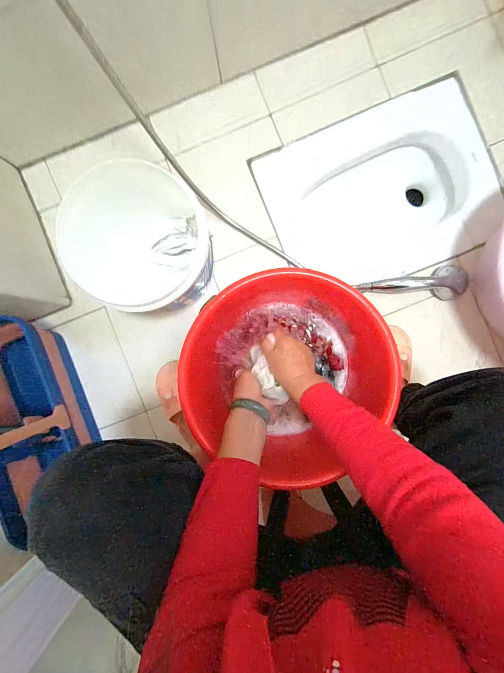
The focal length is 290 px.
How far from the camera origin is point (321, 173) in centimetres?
83.4

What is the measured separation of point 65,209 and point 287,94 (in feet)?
2.051

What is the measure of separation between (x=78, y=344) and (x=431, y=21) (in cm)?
118.8

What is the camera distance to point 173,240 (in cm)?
68.5

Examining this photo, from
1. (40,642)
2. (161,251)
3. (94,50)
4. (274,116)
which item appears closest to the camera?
(40,642)

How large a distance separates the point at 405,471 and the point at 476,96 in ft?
3.073

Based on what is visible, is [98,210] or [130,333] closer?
[98,210]

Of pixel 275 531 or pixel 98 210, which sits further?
pixel 98 210

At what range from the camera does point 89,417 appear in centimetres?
73.7

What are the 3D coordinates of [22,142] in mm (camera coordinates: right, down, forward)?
(-585, -493, 740)

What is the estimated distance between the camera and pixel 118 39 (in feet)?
1.943

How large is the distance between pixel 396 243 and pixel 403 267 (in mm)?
93

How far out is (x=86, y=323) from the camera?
0.765 metres

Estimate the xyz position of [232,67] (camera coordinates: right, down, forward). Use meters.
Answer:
(-0.047, -0.664, 0.719)

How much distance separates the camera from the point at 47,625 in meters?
0.318

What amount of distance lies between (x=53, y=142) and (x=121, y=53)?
33.7 centimetres

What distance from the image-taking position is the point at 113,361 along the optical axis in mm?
776

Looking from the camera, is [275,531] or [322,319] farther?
[322,319]

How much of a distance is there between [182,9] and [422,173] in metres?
0.691

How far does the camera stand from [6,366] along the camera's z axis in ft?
2.258

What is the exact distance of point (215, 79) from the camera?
71.9 centimetres

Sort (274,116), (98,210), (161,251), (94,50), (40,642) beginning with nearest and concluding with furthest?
(40,642)
(94,50)
(98,210)
(161,251)
(274,116)

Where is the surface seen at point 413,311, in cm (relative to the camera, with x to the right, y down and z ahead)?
(40.4, -6.2, 72.6)
